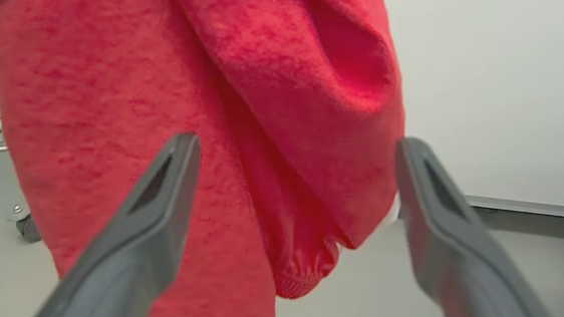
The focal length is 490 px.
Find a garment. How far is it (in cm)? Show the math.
Location: (182, 9)
Opposite edges: (5, 138), (388, 28)
Size in pixels = sqrt((388 - 5)^2 + (138 - 28)^2) = 398 px
Physical size: about 11.6 cm
Depth = focal length * physical size / size in pixels = 490 * 11.6 / 398 = 14.3 cm
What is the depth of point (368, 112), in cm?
13.7
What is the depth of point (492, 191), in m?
0.791
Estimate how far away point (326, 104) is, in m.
0.136
